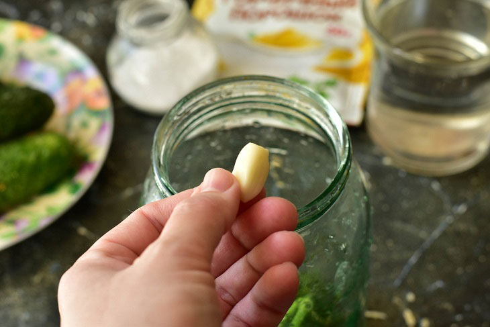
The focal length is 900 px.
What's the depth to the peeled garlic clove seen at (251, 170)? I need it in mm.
About 380 mm.

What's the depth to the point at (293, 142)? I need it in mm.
About 477 mm.

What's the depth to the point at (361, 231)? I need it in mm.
About 449 mm.

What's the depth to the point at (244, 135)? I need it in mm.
About 478 mm.

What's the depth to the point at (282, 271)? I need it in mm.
About 359 mm.

